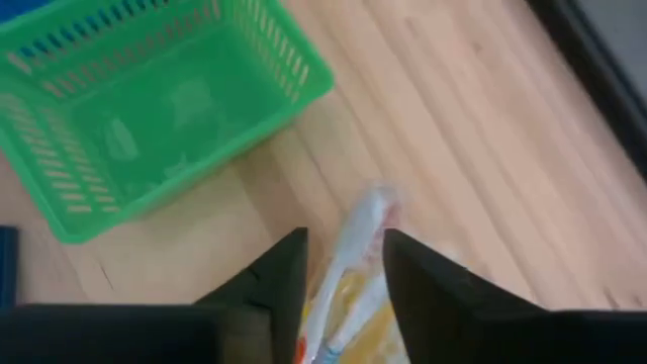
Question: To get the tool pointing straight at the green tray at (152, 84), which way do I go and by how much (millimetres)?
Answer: left 123 millimeters / up 42 millimeters

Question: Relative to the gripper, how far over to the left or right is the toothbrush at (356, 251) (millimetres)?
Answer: right 12 millimeters

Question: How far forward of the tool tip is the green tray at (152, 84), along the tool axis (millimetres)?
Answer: 131 millimeters

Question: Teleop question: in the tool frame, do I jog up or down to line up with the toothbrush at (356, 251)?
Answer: down

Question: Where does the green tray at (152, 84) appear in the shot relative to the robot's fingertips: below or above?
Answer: above

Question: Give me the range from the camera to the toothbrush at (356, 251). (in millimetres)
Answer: 211 millimeters

